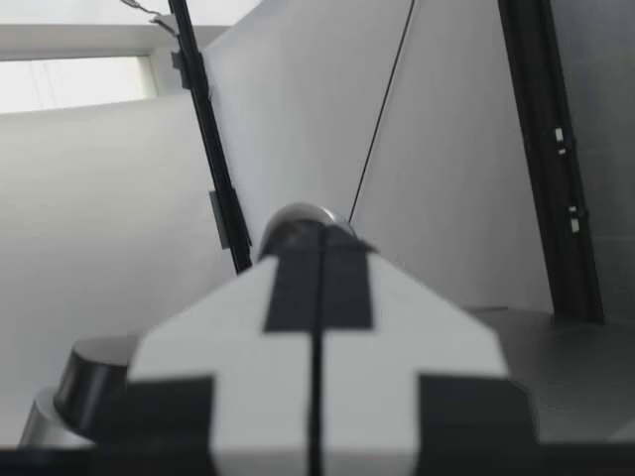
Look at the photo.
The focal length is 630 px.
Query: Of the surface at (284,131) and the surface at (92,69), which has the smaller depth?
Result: surface at (284,131)
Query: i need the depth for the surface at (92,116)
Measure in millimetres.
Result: 830
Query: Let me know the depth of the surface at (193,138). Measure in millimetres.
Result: 864
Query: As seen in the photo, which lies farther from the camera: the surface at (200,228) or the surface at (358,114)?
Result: surface at (200,228)
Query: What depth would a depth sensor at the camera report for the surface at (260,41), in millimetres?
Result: 650
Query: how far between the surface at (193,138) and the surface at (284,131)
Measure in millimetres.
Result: 254
